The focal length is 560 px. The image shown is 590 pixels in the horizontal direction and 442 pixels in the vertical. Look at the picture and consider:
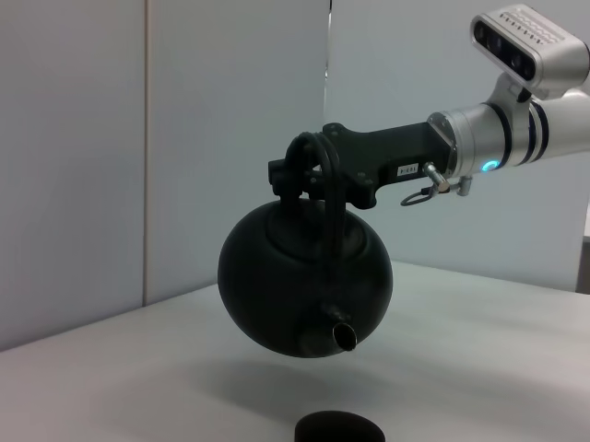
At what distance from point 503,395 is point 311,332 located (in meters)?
0.190

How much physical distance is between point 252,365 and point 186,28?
37.2cm

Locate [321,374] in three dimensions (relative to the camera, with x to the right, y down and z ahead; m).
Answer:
(0.027, 0.125, 0.464)

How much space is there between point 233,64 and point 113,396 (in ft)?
1.426

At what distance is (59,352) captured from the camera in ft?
1.604

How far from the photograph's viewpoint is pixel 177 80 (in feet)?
2.021

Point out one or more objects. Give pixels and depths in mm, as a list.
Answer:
- handle (334, 212): 350 mm

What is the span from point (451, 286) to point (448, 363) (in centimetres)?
27.5

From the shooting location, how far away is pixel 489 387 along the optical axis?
1.492ft

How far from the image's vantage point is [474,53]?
80.1 cm

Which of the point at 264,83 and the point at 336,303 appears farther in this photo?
the point at 264,83

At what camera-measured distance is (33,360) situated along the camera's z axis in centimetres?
46.9

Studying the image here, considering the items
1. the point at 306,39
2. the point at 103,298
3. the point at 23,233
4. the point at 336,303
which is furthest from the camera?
the point at 306,39

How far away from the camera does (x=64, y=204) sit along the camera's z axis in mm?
516

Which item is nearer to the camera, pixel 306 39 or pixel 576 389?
pixel 576 389

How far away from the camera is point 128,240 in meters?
0.587

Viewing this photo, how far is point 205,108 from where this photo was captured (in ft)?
2.170

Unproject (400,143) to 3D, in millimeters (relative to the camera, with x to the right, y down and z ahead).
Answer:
(80, -57, 402)
